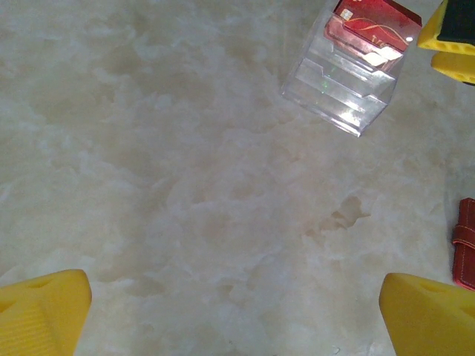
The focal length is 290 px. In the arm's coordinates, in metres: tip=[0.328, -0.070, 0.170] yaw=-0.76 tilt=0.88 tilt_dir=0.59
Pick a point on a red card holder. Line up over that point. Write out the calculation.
Red card holder: pixel (464, 233)
Going straight down, the gripper lands at: (183, 296)
Offset right in the image ≈ 0.292 m
Offset up in the image ≈ 0.065 m
Image right, in the arm's axes = (cos(yaw), sin(yaw)) = (cos(-0.76), sin(-0.76)) = (0.725, -0.689)
Image up, in the arm's axes = (-sin(yaw), cos(yaw)) = (0.689, 0.725)
Move = offset right × image right + offset up × image up = 0.292 × (0.725, -0.689) + 0.065 × (0.689, 0.725) = (0.256, -0.154) m
Goal = tip + move = (0.328, -0.070) + (0.256, -0.154) = (0.584, -0.224) m
Length of the move = √(0.256² + (-0.154)²) = 0.299 m
Lined up already (within 0.02 m)? 0.299 ≥ 0.02, so no
